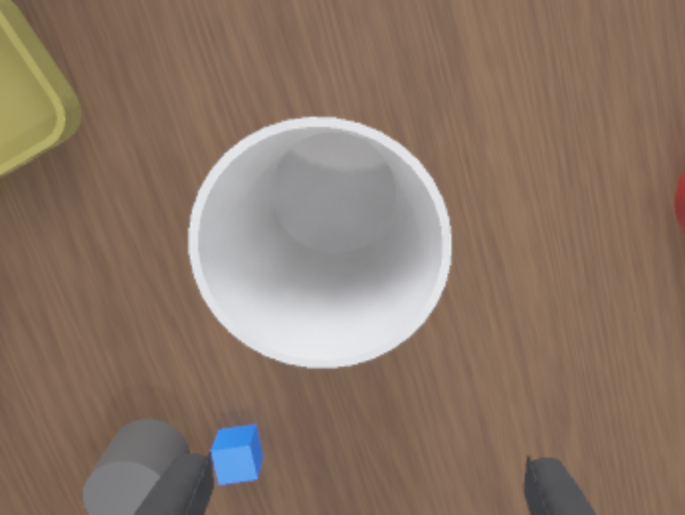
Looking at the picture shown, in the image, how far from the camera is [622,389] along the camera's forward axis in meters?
0.35

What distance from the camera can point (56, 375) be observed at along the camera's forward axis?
35.6cm

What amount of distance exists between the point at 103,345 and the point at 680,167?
0.932 ft

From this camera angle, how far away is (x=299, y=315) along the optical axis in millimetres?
276

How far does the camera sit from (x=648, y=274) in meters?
0.33

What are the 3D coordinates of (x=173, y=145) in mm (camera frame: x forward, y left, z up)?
(318, 75, 50)

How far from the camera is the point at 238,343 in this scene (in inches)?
13.65

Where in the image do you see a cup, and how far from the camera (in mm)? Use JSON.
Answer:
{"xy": [319, 242], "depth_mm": 325}

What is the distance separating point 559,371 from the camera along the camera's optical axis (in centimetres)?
34.5

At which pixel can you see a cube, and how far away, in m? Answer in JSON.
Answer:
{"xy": [236, 454], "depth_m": 0.344}

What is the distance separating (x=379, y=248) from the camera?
31.2 cm

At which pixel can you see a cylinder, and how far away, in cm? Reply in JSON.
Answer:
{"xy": [129, 470], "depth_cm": 32.9}

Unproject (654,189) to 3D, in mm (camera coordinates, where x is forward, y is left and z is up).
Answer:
(314, -144, 31)

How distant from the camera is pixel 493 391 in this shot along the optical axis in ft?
1.15

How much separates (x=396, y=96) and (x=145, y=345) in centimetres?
16.9
